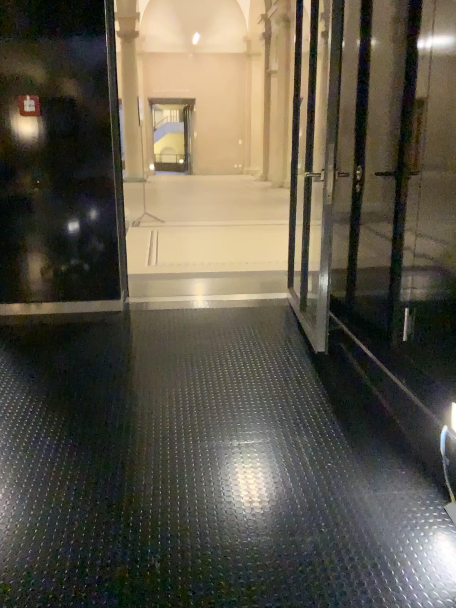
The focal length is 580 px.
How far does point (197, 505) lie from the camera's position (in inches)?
89.6

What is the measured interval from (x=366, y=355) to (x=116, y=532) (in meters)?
1.78

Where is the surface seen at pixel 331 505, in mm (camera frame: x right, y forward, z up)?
(403, 2283, -785)

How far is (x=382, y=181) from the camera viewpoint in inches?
145

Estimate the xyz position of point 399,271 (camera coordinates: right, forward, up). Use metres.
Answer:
(0.99, 3.36, 0.19)

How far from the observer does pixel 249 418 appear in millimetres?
2904

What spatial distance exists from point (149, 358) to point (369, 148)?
6.36 feet

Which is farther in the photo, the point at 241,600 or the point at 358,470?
the point at 358,470

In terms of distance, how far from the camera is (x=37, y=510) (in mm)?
2232

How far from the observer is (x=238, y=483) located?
2.41m

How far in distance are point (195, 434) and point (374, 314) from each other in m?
1.50

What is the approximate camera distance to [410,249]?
10.9ft

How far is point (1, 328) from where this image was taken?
160 inches

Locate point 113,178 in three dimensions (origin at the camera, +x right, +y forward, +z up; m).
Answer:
(-0.82, 4.13, 0.89)

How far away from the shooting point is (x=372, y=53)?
11.5 ft

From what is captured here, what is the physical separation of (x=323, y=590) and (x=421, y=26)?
2.68 m

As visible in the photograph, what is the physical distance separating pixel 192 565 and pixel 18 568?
23.1 inches

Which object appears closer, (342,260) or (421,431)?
(421,431)

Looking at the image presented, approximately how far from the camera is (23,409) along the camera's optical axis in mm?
2959

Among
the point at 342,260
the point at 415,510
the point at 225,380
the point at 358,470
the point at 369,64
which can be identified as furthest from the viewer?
the point at 342,260

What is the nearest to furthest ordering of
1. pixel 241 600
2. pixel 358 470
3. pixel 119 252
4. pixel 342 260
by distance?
pixel 241 600 < pixel 358 470 < pixel 342 260 < pixel 119 252

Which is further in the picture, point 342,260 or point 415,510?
point 342,260

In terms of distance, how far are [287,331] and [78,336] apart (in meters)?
1.42
